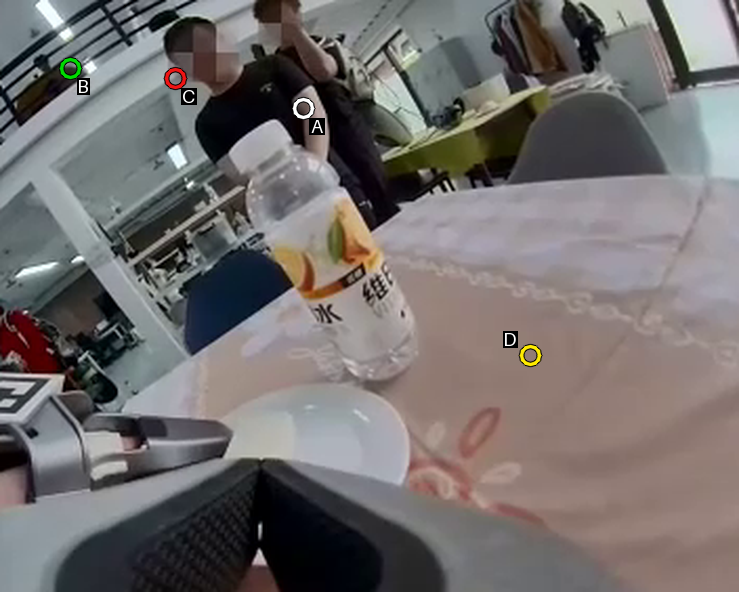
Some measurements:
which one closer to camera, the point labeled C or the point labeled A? point labeled A
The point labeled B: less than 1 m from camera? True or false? false
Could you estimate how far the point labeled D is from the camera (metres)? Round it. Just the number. 0.2
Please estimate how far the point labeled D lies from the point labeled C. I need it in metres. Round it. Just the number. 3.2
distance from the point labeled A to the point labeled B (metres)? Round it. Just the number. 3.1
